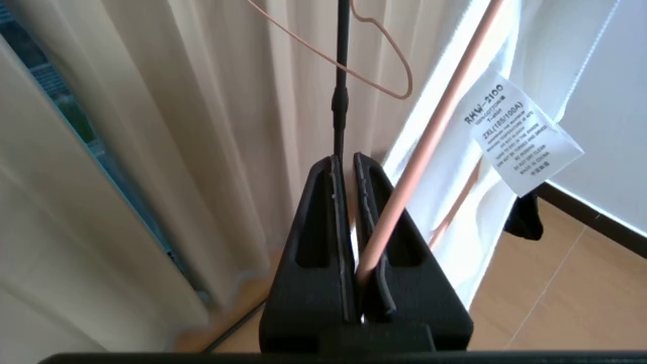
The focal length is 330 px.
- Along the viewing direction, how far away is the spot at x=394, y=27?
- approx. 1013 mm
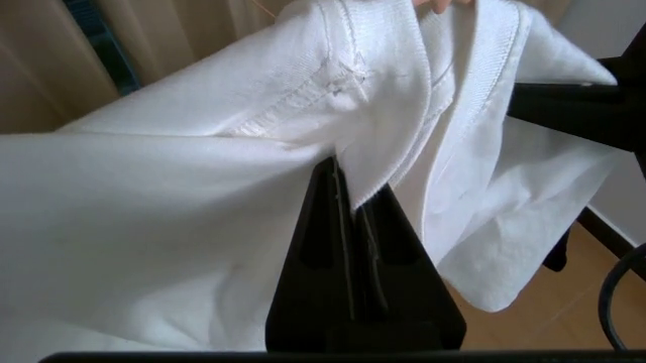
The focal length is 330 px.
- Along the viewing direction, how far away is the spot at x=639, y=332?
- approx. 1188 mm
